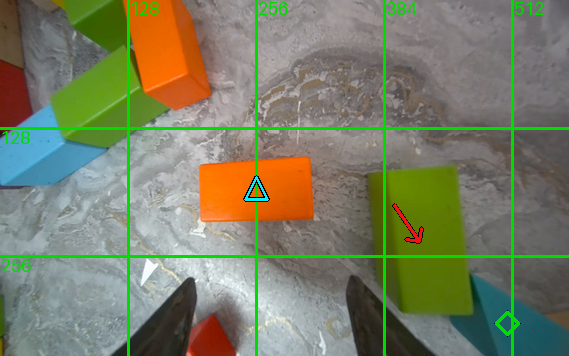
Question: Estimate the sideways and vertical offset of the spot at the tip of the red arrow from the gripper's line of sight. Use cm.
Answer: About 6.5 cm to the right and 2.4 cm up.

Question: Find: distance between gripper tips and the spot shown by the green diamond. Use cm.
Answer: 9.8 cm from the fingertips.

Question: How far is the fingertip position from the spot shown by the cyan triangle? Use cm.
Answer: The gap is 4.6 cm.

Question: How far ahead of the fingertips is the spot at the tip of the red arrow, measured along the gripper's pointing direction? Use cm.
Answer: I'd say 0.6 cm.

